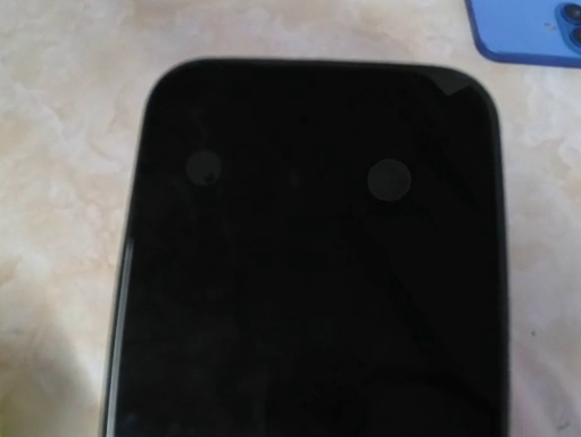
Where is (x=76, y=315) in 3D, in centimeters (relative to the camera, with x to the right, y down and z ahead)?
(-8.3, 3.8, 21.6)

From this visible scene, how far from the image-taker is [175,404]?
0.093 meters

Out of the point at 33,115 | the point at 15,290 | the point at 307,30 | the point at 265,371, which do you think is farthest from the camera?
the point at 307,30

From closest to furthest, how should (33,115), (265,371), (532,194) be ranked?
(265,371) < (532,194) < (33,115)

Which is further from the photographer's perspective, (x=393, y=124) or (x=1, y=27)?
(x=1, y=27)

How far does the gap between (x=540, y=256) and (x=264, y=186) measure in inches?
6.47

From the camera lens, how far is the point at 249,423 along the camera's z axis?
0.092 meters

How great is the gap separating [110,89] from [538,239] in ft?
0.678

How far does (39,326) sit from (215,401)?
149 millimetres

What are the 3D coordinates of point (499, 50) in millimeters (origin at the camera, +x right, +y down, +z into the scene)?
(103, -83, 273)

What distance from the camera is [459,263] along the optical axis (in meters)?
0.100

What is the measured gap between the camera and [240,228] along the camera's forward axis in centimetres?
10.3

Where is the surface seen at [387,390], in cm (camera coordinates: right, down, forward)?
(1.6, 2.9, 9.4)

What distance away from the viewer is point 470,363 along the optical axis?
0.095 metres

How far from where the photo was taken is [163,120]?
11.0 cm

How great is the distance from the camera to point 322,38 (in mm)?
284

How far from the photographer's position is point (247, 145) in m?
0.108

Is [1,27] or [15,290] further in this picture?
[1,27]

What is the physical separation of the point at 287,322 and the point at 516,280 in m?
0.155

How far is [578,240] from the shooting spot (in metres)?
0.231

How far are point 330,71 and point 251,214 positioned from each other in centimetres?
3.3

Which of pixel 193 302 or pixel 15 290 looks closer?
pixel 193 302
